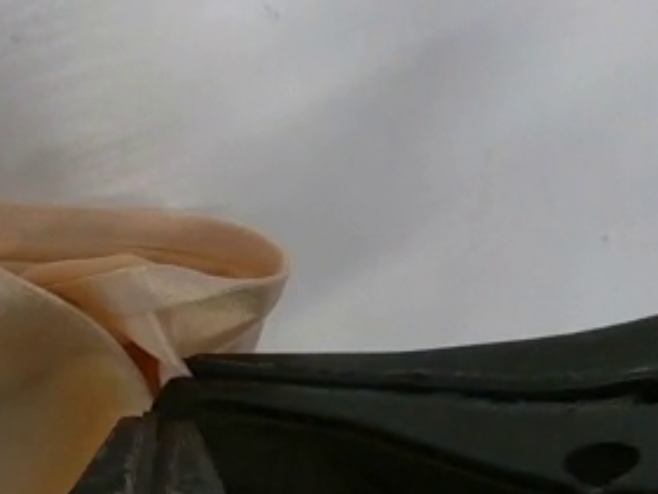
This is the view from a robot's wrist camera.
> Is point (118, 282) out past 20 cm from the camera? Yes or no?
No
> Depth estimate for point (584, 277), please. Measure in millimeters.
Somewhere near 335 mm.
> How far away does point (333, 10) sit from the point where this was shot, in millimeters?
Point (333, 10) sits about 221 mm away.
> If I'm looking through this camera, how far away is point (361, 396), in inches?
Point (361, 396) sits about 5.5 in away.
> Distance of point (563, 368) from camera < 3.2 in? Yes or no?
No
